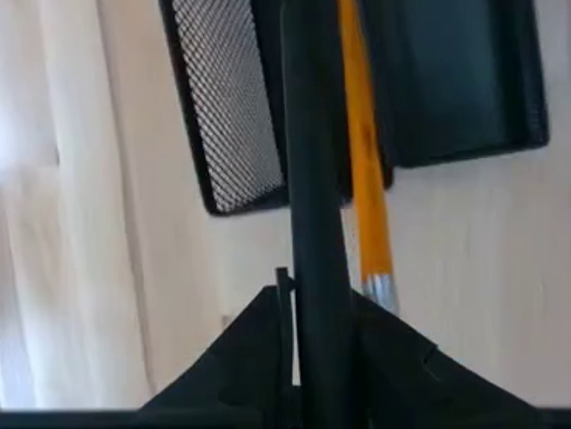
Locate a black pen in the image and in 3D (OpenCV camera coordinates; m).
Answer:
[313, 169], at (0.005, -0.009, 0.099)

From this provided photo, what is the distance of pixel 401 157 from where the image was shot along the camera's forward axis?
0.715 feet

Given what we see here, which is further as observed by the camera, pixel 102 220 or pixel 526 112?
pixel 102 220

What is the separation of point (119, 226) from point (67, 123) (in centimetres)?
6.3

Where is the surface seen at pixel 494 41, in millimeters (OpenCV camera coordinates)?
(84, -70, 206)

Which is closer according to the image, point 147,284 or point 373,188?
point 373,188

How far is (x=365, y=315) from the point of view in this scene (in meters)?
0.089

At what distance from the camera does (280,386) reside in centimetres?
7.4

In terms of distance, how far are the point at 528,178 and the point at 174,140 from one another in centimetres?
16.4

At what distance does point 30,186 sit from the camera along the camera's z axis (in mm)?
279

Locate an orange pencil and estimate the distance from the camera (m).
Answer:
(361, 169), 0.129 m

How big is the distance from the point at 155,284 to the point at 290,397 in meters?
0.203

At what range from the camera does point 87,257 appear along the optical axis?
277mm

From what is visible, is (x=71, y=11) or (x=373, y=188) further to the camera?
(x=71, y=11)

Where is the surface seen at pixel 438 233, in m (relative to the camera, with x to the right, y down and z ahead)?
(0.068, 0.008, 0.227)

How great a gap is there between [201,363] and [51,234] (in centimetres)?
24.4

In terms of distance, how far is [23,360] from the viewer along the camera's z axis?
0.301 meters

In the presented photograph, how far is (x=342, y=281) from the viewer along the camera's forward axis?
3.51 inches

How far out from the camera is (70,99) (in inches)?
10.37
